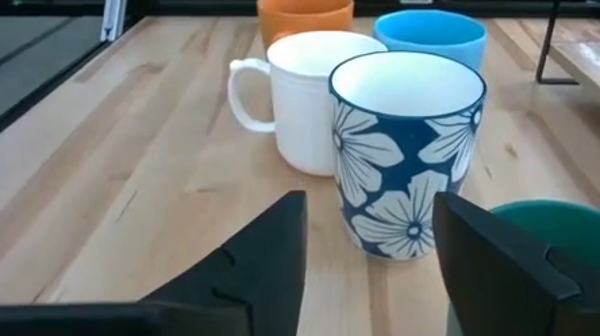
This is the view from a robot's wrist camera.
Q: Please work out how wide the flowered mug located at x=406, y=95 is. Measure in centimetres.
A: 7.1 cm
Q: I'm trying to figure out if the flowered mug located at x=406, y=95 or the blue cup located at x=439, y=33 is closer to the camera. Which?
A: the flowered mug
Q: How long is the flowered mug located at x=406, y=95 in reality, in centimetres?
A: 12.3 cm
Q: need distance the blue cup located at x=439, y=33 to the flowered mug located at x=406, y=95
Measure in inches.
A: 5.5 in
